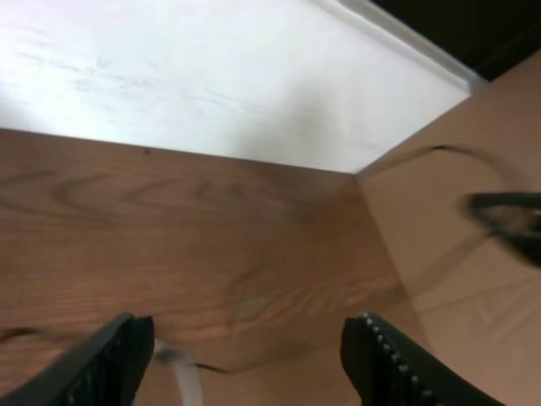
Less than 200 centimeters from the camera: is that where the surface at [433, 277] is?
yes
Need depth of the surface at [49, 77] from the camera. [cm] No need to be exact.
Estimated at 46 centimeters.
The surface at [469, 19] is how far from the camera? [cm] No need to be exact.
The depth is 71 centimeters.
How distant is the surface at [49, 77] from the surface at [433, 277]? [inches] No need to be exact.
It's about 36 inches.
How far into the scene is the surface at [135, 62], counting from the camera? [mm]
Somewhere near 483 millimeters.
